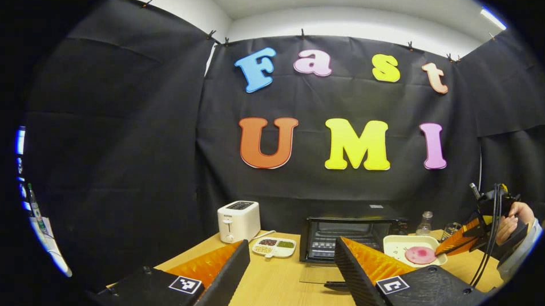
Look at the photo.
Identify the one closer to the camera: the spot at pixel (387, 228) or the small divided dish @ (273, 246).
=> The spot at pixel (387, 228).
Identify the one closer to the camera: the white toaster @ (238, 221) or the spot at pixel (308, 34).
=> The white toaster @ (238, 221).
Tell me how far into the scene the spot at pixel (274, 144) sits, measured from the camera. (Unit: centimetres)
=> Roughly 96.3 centimetres.
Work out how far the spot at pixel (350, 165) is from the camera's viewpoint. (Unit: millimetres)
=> Roughly 860 millimetres.
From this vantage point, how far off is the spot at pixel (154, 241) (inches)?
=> Roughly 25.9 inches.
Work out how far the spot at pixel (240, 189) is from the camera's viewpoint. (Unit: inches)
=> Roughly 37.6 inches.
